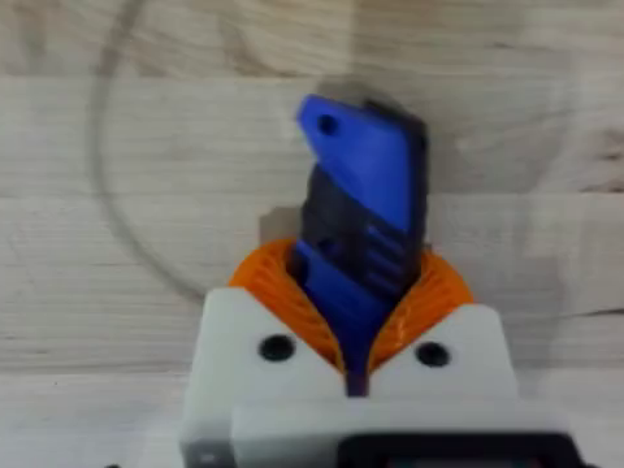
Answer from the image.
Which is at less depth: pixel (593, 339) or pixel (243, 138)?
pixel (243, 138)
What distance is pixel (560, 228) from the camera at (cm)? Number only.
19.4
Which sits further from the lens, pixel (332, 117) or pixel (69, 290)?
pixel (69, 290)
